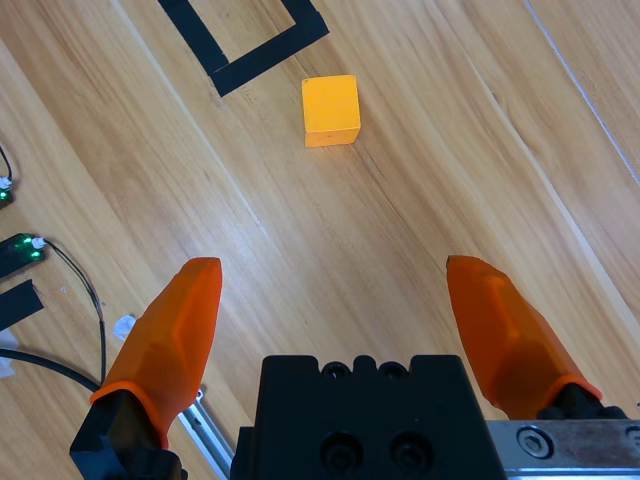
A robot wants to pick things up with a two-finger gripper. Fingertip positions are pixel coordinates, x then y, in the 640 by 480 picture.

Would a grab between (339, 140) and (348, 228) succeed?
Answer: No

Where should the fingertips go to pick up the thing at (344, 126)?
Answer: [[289, 121], [366, 115]]

